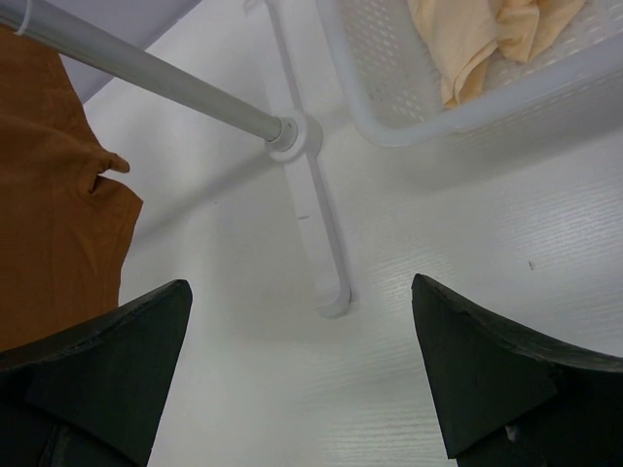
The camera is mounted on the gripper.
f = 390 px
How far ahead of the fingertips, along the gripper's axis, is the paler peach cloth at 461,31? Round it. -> approximately 22 cm
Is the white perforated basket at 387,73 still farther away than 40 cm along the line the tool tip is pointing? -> no
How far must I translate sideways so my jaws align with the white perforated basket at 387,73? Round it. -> 7 cm to the right
